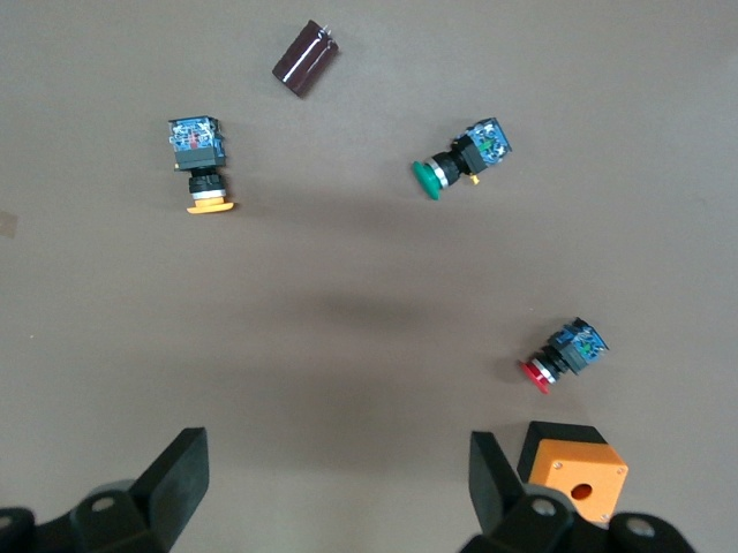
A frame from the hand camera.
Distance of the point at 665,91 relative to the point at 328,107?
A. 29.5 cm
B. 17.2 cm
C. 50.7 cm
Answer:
A. 29.5 cm
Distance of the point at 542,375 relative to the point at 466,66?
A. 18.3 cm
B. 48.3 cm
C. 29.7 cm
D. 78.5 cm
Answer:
C. 29.7 cm
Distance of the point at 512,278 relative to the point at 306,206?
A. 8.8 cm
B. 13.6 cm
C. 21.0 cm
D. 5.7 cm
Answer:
C. 21.0 cm
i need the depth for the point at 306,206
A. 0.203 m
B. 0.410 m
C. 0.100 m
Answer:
B. 0.410 m
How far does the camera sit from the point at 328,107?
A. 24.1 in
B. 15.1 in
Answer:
B. 15.1 in
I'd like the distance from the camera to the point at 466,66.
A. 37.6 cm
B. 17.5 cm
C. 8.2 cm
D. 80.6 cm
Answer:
A. 37.6 cm
